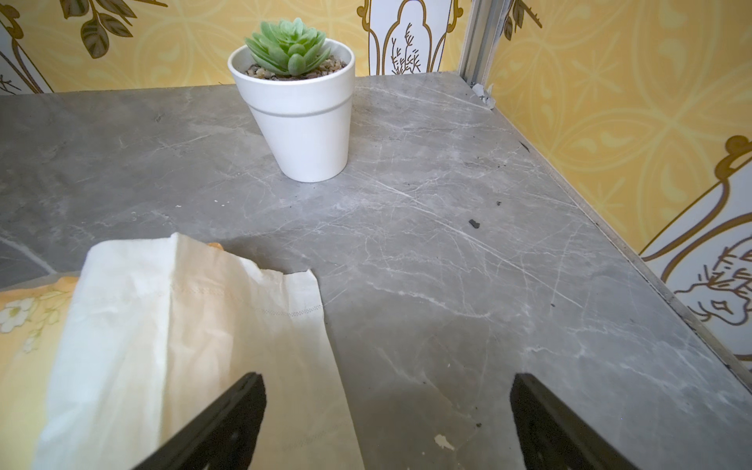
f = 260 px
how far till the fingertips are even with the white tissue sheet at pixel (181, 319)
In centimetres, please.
2.0 centimetres ahead.
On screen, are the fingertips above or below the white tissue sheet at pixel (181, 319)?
In the picture, the fingertips are below the white tissue sheet at pixel (181, 319).
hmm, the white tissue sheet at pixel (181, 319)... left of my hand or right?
The answer is left.
